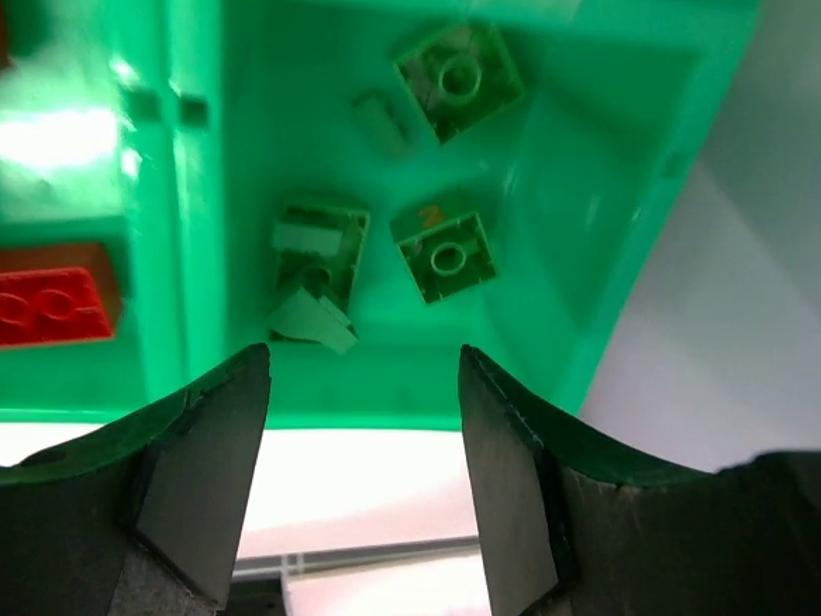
(1) In image coordinates, must the bright green plastic divided tray at (178, 90) move up or down to reach the red plastic lego brick at (37, 295)?
Solution: Down
(2) Is the red plastic lego brick at (37, 295) to the right or left of the gripper in the image?
Solution: Left
(3) Which way must the bright green plastic divided tray at (178, 90) move, left or right in the image, to line up with the gripper?
Solution: Right
